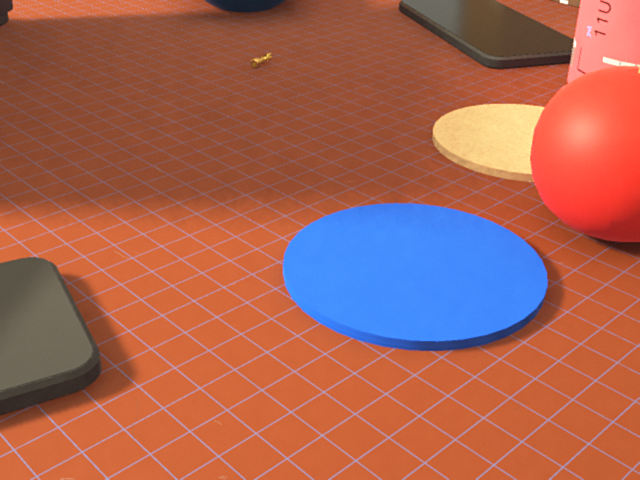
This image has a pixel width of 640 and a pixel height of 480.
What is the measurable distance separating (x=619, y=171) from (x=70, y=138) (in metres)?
0.263

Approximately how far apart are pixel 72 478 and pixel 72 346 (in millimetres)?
48

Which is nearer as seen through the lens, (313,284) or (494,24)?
(313,284)

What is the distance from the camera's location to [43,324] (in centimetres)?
26.1

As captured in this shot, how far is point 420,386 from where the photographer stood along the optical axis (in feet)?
0.822

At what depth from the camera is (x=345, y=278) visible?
296 mm

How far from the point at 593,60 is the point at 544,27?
0.456 ft

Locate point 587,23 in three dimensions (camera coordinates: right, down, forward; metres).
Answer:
(0.147, -0.119, 0.452)

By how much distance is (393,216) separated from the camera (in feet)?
1.108

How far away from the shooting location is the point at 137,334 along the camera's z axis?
271mm

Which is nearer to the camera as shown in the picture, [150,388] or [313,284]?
[150,388]

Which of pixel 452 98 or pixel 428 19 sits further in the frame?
pixel 428 19

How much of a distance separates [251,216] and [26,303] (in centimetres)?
10.5

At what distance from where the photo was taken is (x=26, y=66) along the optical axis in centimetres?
51.2

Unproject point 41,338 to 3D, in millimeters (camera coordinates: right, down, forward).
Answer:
(-86, 31, 255)

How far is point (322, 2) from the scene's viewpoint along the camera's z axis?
667 millimetres

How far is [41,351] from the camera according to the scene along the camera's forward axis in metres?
0.249
